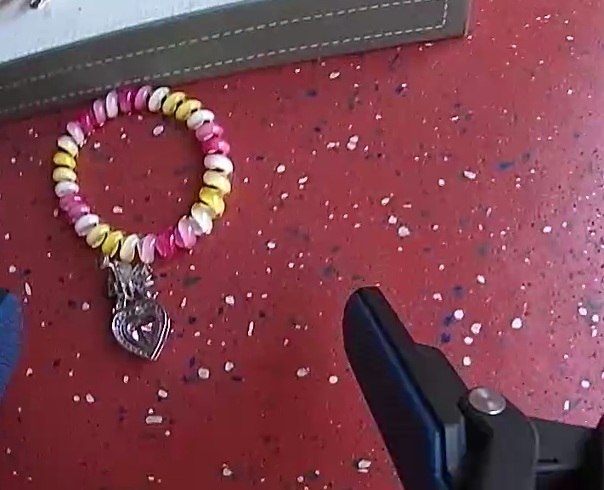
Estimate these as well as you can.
Query: Tell me the distance from the viewpoint to the point at column 279, row 400. [cm] Reply in plain English.
Result: It's about 14.6 centimeters away.
Query: Tell me the distance from the viewpoint to the point at column 211, row 359. [cm] Reply in plain English.
Result: It's about 15.1 centimeters away.
Query: Tell me the distance from the viewpoint to the point at column 448, row 392. [cm] Reply in plain English.
Result: It's about 8.7 centimeters away.
Query: Tell me the distance from the viewpoint to the point at column 42, row 390. [cm] Reply in plain English.
Result: It's about 15.1 centimeters away.
Query: Tell me the distance from the viewpoint to the point at column 508, row 284. [cm] Reply in plain English.
Result: It's about 15.0 centimeters away.
Query: Tell me the distance from the viewpoint to the point at column 234, row 207. [cm] Reply in plain English.
Result: It's about 16.8 centimeters away.
Query: How much is the distance from the point at column 279, row 400 to the point at column 42, row 390? [cm] Reply in plain English.
Result: Just about 7.6 centimeters.
